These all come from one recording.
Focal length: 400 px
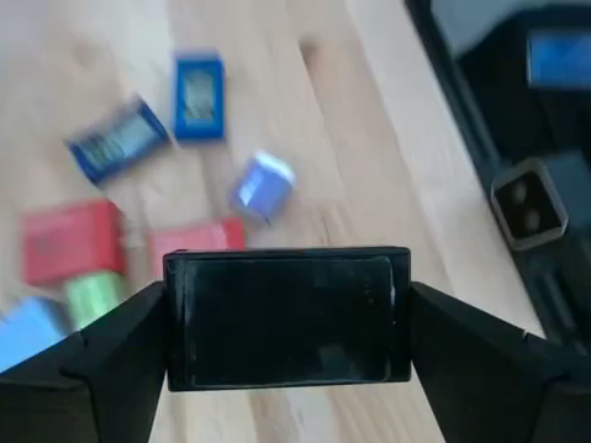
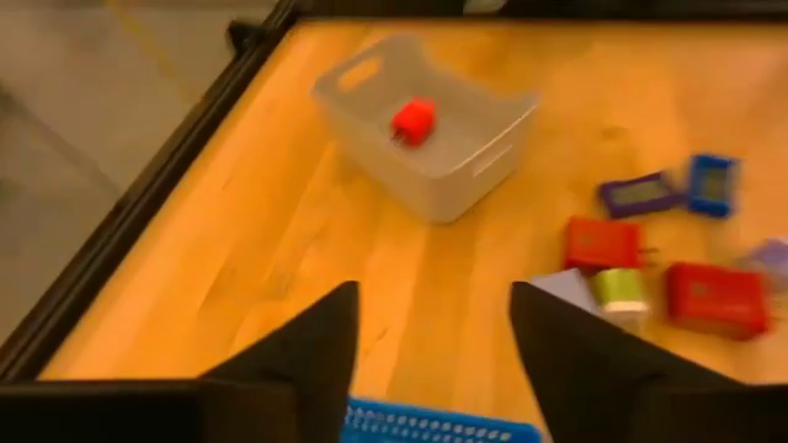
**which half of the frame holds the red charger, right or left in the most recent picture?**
right

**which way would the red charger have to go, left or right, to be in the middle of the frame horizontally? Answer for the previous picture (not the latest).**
right

